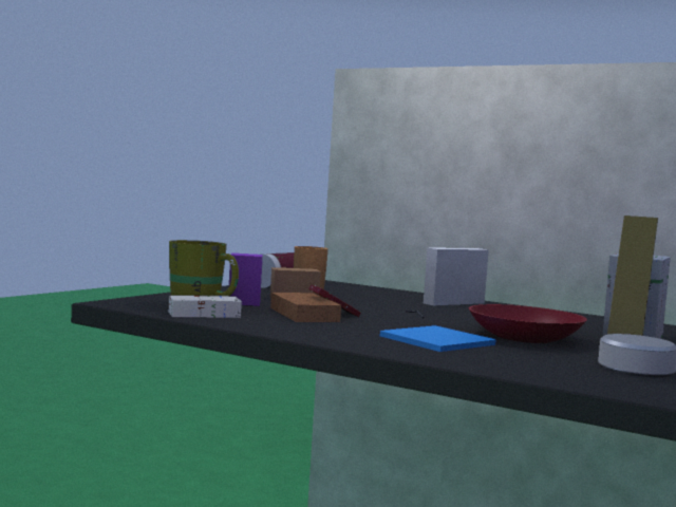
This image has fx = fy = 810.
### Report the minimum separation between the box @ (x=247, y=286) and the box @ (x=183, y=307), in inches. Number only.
3.1

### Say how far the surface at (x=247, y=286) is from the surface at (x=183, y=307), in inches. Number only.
6.3

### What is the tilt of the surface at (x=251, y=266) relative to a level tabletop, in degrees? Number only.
90

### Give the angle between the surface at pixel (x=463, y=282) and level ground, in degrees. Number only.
90

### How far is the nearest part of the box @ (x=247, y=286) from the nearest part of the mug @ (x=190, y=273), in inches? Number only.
0.7

